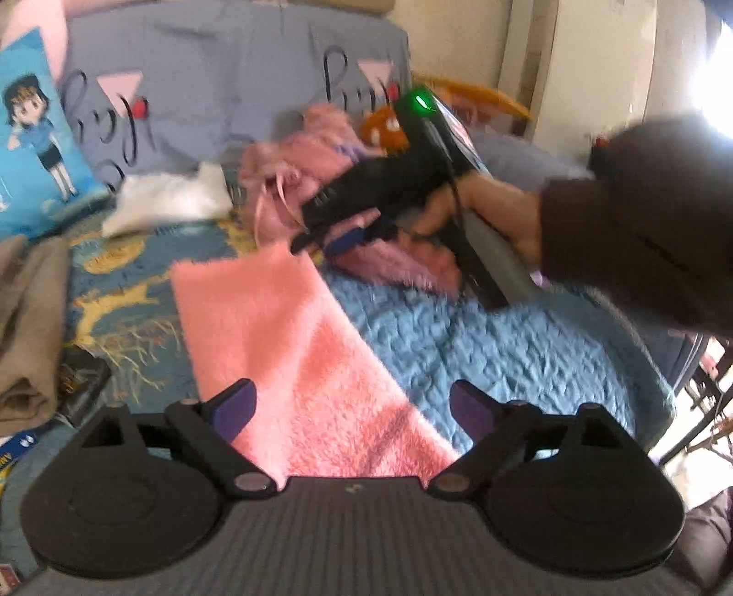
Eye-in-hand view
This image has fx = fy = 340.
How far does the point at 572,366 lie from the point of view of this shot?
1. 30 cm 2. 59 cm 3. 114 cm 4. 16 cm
1. 30 cm

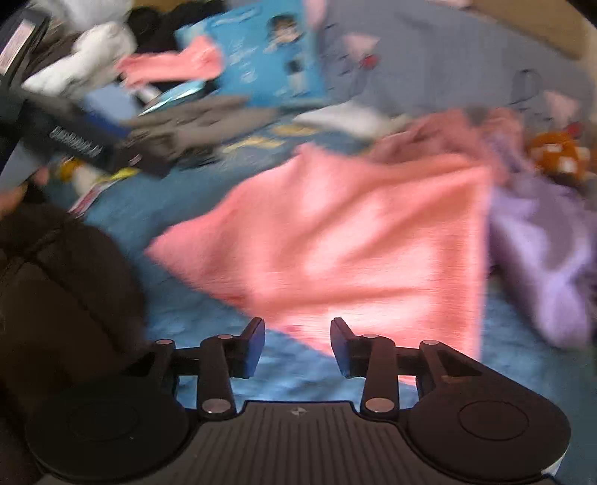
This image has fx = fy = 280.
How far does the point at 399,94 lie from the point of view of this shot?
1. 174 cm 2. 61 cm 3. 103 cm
2. 61 cm

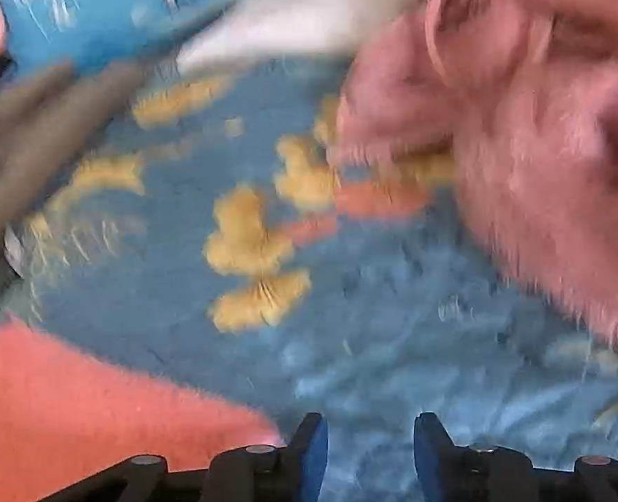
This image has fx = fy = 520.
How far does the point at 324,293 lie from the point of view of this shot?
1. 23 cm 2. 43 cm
1. 23 cm

